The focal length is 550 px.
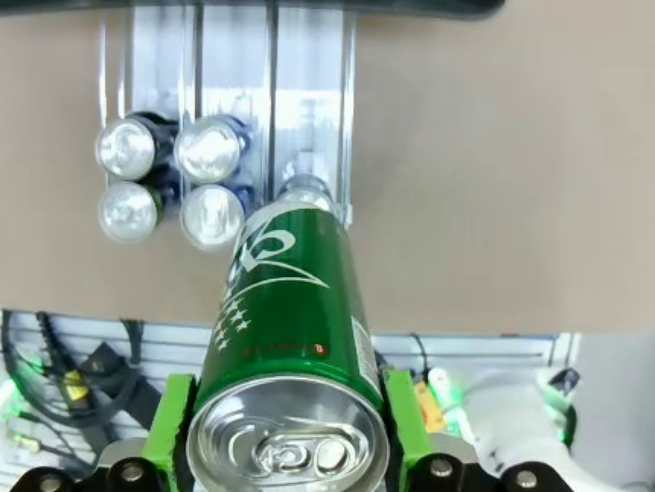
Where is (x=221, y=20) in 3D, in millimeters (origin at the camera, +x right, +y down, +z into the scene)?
(-105, -225, 516)

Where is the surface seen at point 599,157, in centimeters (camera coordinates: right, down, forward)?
(30.9, -9.8, 57.3)

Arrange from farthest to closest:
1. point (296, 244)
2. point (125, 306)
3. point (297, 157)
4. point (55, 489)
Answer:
point (125, 306)
point (297, 157)
point (296, 244)
point (55, 489)

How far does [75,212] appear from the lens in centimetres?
56.8

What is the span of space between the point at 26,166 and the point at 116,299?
18.3cm

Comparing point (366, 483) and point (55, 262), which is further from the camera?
point (55, 262)

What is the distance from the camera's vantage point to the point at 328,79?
0.537 metres

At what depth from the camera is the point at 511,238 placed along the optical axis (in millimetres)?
592

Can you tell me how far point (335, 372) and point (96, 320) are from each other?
72.7cm

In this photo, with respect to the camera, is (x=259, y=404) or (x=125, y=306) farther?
(x=125, y=306)

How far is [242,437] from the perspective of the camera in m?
0.114

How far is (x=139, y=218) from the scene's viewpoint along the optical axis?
0.446m

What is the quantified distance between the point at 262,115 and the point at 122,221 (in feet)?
0.598

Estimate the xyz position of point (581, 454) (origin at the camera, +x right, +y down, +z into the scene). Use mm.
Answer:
(902, 741, 1734)

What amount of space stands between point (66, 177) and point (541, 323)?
567mm

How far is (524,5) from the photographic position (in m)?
0.527

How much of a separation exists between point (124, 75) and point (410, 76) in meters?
0.296

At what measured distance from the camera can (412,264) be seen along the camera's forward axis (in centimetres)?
59.6

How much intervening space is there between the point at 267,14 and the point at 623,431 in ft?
6.163

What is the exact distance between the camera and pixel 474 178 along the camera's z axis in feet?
1.881

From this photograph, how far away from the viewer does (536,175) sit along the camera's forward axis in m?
0.575

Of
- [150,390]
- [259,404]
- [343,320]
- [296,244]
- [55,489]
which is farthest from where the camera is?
[150,390]

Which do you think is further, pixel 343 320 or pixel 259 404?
pixel 343 320
